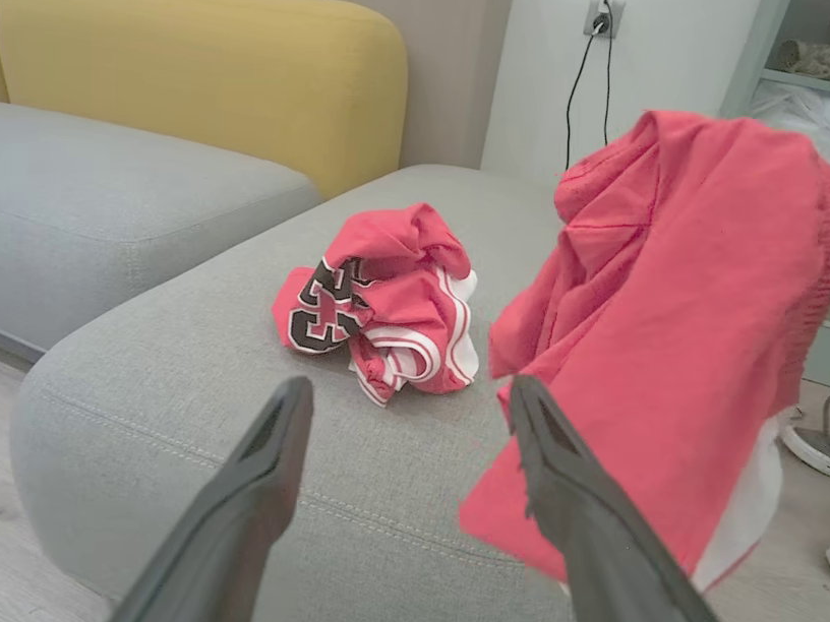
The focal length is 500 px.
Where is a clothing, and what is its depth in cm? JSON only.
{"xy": [379, 299], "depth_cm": 39.6}
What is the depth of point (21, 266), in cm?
75.9
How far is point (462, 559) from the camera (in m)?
0.351
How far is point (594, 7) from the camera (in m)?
1.211
